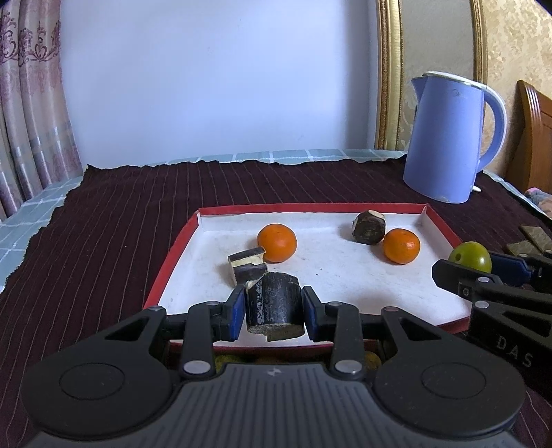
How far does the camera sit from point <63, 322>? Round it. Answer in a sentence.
Looking through the camera, point <63, 322> is about 20 cm away.
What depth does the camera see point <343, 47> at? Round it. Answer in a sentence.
Point <343, 47> is at a depth of 65 cm.
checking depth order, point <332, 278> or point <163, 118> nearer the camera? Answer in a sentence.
Weighing point <332, 278> against point <163, 118> for camera distance, the nearer is point <332, 278>.
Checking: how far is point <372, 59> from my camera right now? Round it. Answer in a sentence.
Point <372, 59> lies at roughly 63 cm from the camera.
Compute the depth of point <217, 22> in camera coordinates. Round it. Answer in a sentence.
From the lens, point <217, 22> is about 62 cm away.
